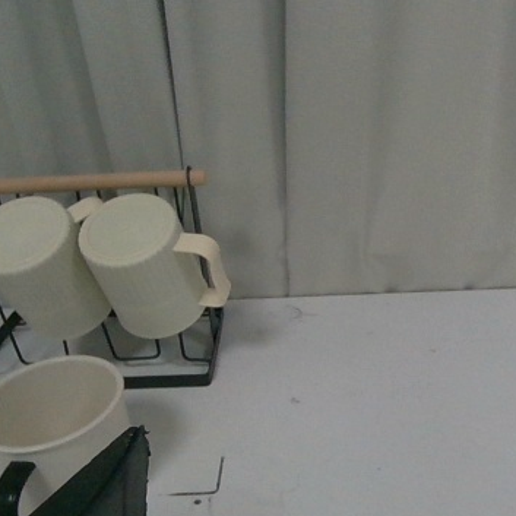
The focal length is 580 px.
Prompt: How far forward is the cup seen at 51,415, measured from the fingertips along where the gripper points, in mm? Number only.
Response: 250

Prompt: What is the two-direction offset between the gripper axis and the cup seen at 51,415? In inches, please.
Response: left by 8.0, then down by 8.6

